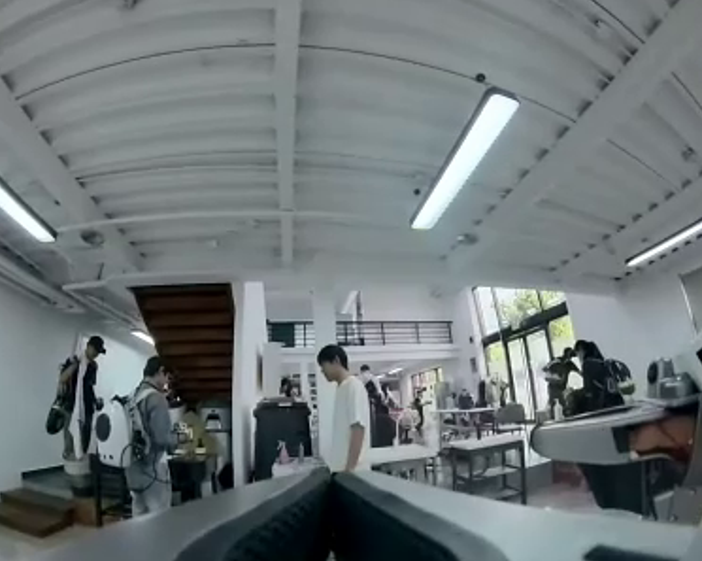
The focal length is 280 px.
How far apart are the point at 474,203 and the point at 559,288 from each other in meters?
2.450

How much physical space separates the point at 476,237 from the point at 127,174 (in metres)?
2.724

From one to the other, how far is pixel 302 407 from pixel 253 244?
1.741m

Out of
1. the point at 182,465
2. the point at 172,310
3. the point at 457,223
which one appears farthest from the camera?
the point at 172,310

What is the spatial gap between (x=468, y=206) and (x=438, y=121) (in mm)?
1014

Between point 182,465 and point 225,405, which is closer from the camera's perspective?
point 182,465

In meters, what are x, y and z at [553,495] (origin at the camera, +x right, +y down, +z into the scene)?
(2.366, 2.284, 2.257)

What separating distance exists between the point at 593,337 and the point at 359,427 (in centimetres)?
496.8

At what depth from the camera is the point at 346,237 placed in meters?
2.923

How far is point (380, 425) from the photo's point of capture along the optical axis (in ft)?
9.259

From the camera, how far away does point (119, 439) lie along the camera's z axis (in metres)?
1.254

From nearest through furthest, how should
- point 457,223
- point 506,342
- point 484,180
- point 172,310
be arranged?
point 484,180 → point 457,223 → point 172,310 → point 506,342

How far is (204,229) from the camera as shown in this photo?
2.499 meters

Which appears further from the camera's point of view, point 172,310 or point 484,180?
point 172,310

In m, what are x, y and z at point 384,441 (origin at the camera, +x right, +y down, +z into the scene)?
(0.375, 1.693, 2.702)

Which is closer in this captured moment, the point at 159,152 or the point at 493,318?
the point at 159,152

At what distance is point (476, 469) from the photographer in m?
2.508

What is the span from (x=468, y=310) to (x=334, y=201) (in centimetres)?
356.3

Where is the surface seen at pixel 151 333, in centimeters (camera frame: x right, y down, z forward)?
(-268.5, 62.6, 327.8)

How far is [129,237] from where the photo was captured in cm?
235.0

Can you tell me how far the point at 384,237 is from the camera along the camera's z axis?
2965mm

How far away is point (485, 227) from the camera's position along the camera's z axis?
8.860 ft

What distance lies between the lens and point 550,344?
14.420 feet
